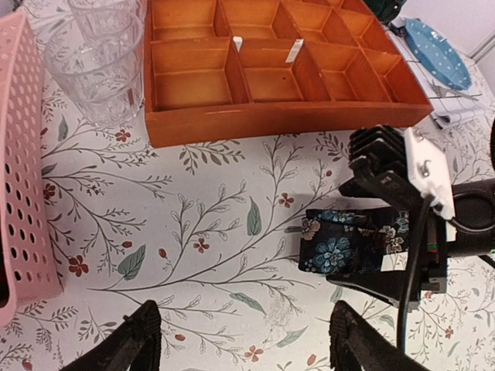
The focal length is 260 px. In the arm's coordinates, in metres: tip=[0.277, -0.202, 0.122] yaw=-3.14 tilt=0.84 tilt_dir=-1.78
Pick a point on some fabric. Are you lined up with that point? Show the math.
Fabric: pixel (344, 241)
Spot straight below the gripper: (213, 296)
Offset right in the picture ≈ 0.093 m
Offset up in the picture ≈ 0.040 m
Picture right, in the arm's axes = (cos(yaw), sin(yaw)) = (cos(-3.14), sin(-3.14)) = (-1.000, -0.002)
Picture up, in the arm's axes = (-sin(yaw), cos(yaw)) = (0.002, -1.000)
Move = offset right × picture right + offset up × picture up = 0.093 × (-1.000, -0.002) + 0.040 × (0.002, -1.000) = (-0.093, -0.040) m
Target = tip + move = (0.277, -0.202) + (-0.093, -0.040) = (0.184, -0.242) m
Distance to move = √((-0.093)² + (-0.040)²) = 0.101 m
Lined up (within 0.02 m)? 0.101 ≥ 0.02, so no
